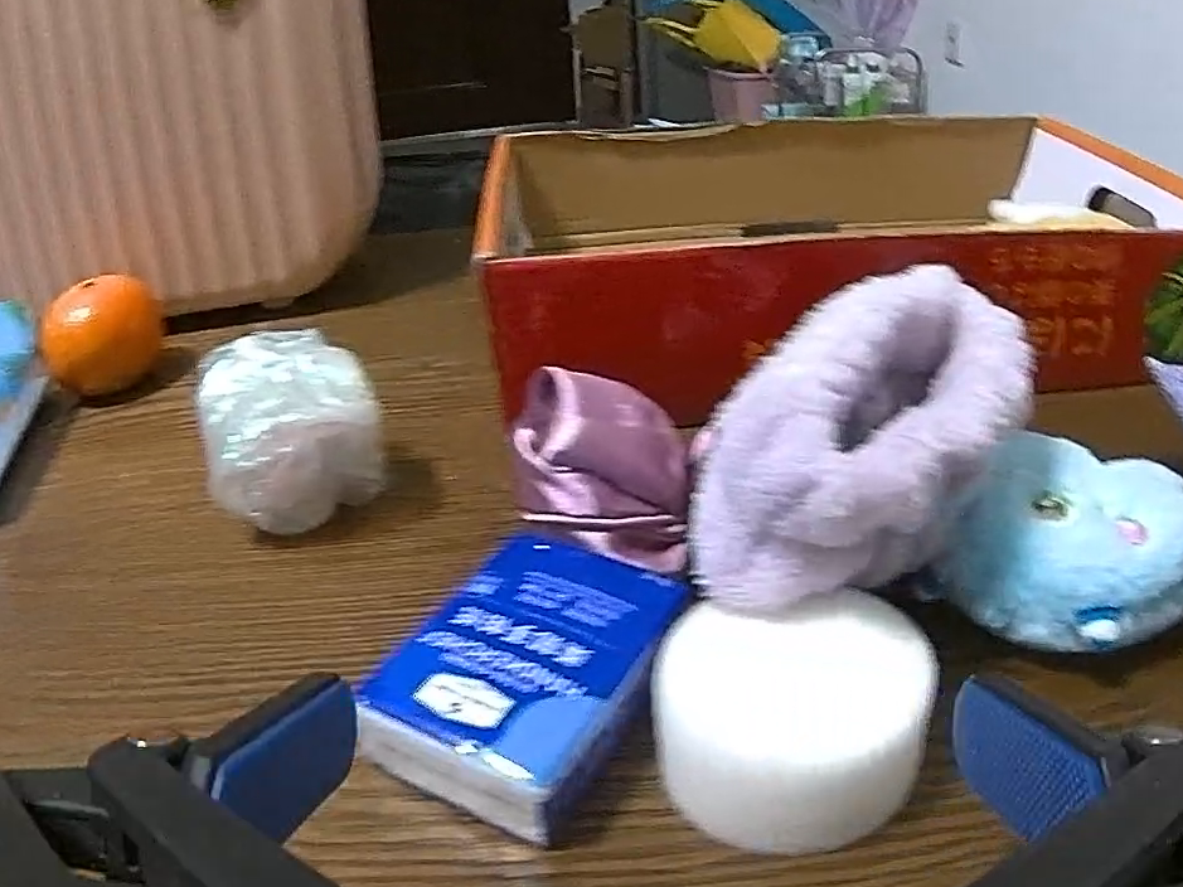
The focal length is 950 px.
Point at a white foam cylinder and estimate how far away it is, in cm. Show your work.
Pixel: (790, 717)
Edge pixels: (654, 736), (931, 714)
Size in the image = √((931 − 654)² + (736 − 714)²) = 278 px
Real size ≈ 5.8 cm
Depth = focal length × real size / size in the image = 950 × 5.8 / 278 = 19.8 cm
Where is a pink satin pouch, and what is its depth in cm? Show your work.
Pixel: (599, 468)
Edge pixels: (581, 539), (637, 388)
Size in the image = √((637 − 581)² + (539 − 388)²) = 161 px
Real size ≈ 4.3 cm
Depth = focal length × real size / size in the image = 950 × 4.3 / 161 = 25.4 cm
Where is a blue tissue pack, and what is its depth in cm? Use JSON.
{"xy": [524, 679], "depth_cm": 20.2}
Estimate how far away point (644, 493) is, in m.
0.248
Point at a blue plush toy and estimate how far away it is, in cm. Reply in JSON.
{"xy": [1092, 542], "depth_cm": 21.9}
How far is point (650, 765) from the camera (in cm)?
21.2
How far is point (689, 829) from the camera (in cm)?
19.7
